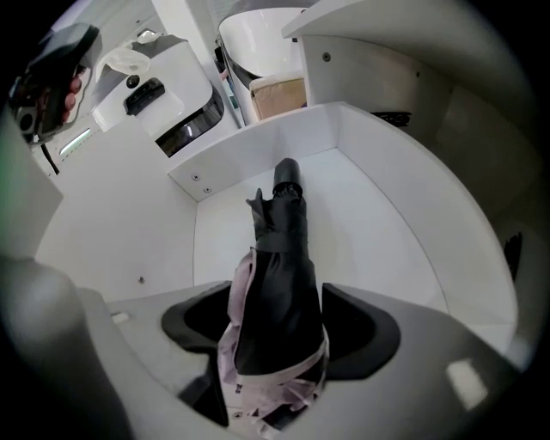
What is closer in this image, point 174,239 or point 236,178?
point 174,239

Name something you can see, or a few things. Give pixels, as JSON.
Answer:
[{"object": "umbrella", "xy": [279, 274]}]

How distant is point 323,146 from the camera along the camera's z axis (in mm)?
204

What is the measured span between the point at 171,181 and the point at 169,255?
12.1cm

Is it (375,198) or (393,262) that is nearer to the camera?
(393,262)

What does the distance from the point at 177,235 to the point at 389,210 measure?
0.296 metres

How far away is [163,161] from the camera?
166 millimetres

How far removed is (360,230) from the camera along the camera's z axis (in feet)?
0.456

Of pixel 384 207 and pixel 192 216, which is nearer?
pixel 384 207

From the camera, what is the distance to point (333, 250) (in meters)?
0.139

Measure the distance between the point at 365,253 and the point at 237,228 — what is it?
0.167 m

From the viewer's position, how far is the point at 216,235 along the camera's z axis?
186mm

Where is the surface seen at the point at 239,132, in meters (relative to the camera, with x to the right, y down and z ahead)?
(-0.052, -0.122, 0.161)

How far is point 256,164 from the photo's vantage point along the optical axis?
0.676 feet

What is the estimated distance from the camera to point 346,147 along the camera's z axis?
0.182 metres

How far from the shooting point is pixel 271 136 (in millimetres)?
176

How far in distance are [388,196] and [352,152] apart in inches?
3.44

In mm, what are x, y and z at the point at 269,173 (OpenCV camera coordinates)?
(-11, -79, 216)
